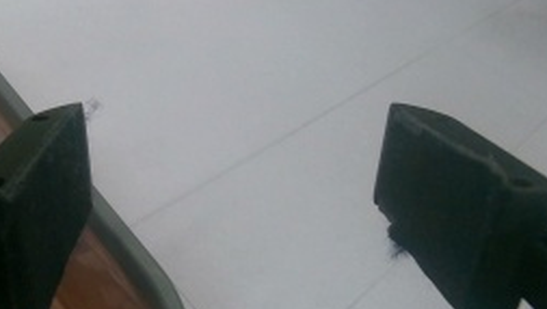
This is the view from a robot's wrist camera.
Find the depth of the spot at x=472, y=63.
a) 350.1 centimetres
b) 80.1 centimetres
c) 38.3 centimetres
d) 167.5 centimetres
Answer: c)
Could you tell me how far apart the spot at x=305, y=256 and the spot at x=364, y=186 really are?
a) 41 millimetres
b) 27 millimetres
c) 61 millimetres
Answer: c)
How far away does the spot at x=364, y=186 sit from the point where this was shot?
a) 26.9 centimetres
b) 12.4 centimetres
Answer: a)
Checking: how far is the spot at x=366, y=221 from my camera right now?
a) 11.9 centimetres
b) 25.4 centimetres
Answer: b)
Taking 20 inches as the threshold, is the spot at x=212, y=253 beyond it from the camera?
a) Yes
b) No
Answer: b)
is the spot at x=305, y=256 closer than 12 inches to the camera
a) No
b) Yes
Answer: b)
